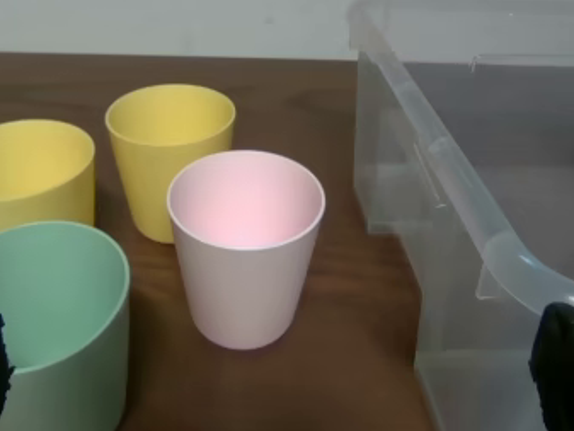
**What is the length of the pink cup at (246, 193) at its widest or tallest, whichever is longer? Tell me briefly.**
Somewhere around 9.9 cm.

